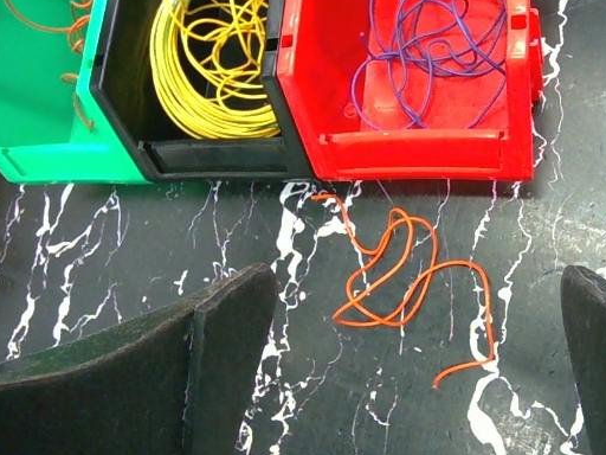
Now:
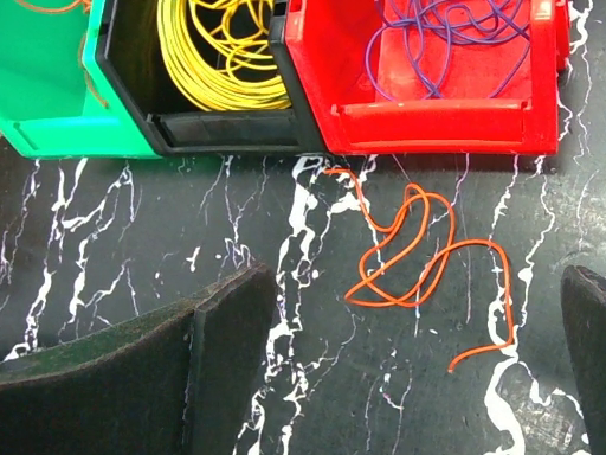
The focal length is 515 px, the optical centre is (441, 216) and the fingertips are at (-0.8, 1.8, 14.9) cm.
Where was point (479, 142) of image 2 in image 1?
[460, 169]
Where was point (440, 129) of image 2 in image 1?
[423, 157]
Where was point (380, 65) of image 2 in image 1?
[365, 95]
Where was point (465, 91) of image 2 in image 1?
[446, 120]
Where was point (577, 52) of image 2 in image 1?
[549, 84]
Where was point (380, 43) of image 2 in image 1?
[365, 74]
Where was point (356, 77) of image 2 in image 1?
[343, 106]
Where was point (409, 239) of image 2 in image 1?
[393, 261]
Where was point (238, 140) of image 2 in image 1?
[228, 166]
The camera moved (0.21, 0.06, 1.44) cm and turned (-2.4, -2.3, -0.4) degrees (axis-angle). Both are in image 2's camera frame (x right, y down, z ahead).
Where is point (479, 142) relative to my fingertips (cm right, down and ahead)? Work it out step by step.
Match in image 1: (460, 169)
Lens distortion: small
Without the rotation = (460, 169) rotated by (2.4, 2.3, 0.4) degrees = (481, 147)
Parallax in y = 147 − 142 = 5 px, too small to triangulate
Estimated depth ≈ 24.7 cm
Right of the camera = (x − centre x) × depth / focal length = (479 − 441) × 24.7 / 515 = 1.8 cm
Down from the camera = (y − centre y) × depth / focal length = (142 − 216) × 24.7 / 515 = -3.5 cm
Offset = (right, down, depth) − fingertips = (1.8, -3.5, 24.7) − (-0.8, 1.8, 14.9) = (2.6, -5.3, 9.8) cm
Between the fingers? no
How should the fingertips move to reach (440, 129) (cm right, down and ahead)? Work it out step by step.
Match in image 1: (423, 157)
Lens distortion: small
Without the rotation = (423, 157) rotated by (2.4, 2.3, 0.4) degrees = (444, 135)
Parallax in y = 135 − 129 = 6 px, too small to triangulate
Estimated depth ≈ 24.8 cm
Right of the camera = (x − centre x) × depth / focal length = (440 − 441) × 24.8 / 515 = 0.0 cm
Down from the camera = (y − centre y) × depth / focal length = (129 − 216) × 24.8 / 515 = -4.2 cm
Offset = (right, down, depth) − fingertips = (0.0, -4.2, 24.8) − (-0.8, 1.8, 14.9) = (0.8, -6.0, 9.9) cm
Between the fingers? no
